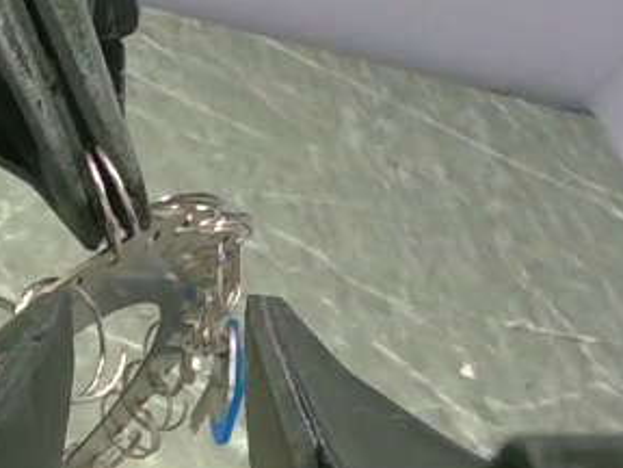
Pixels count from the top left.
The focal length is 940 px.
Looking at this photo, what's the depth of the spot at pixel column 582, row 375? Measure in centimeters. 69.3 cm
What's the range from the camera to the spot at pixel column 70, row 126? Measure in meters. 0.168 m
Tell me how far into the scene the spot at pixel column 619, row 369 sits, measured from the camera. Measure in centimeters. 71.7 cm
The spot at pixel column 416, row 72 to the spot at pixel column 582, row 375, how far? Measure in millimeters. 345 mm
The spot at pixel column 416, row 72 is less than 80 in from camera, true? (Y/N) Y
